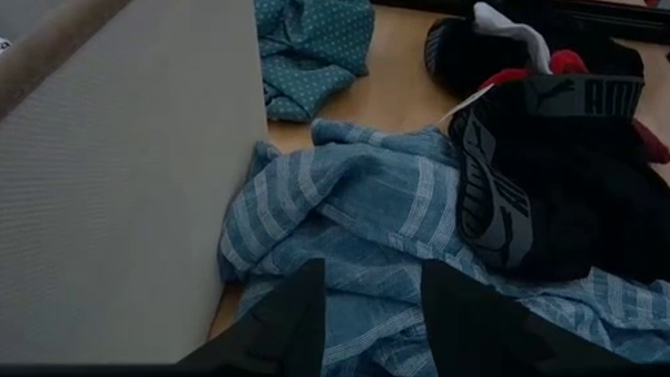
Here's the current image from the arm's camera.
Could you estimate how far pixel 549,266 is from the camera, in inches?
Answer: 7.9in
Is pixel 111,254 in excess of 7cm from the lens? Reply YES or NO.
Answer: YES
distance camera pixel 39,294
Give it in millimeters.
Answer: 110mm
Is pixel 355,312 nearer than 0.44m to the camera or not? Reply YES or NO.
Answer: YES
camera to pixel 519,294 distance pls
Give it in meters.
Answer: 0.198m
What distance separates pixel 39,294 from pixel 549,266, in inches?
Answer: 8.0in
